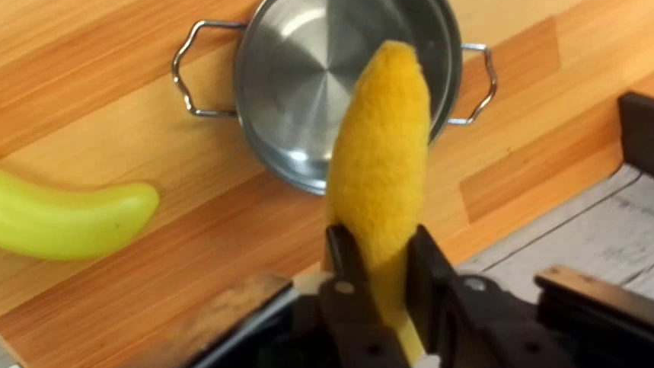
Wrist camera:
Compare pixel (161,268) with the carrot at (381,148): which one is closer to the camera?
The carrot at (381,148)

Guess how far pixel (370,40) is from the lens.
~25.6 cm

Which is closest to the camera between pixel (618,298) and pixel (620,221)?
Pixel (618,298)

